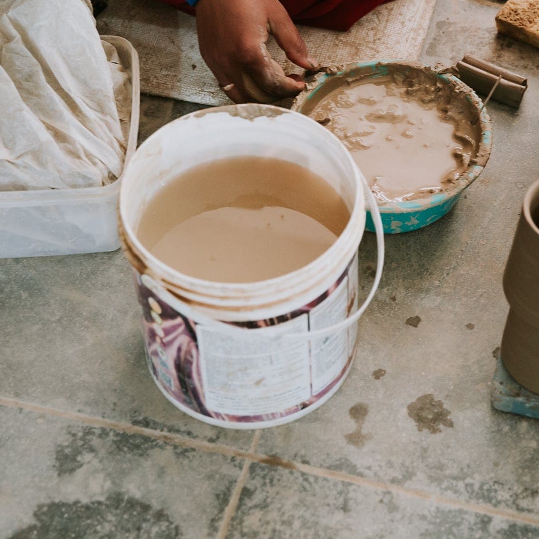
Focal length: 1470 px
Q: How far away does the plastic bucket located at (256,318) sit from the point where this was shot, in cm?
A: 129.4 centimeters
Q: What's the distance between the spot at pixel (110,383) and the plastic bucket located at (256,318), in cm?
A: 27.4 centimeters
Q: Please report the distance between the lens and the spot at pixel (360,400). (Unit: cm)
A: 148.1 centimeters
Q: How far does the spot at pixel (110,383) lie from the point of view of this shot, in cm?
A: 149.3 centimeters
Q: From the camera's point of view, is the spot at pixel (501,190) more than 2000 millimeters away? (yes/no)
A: no
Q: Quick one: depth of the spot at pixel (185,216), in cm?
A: 143.2 centimeters
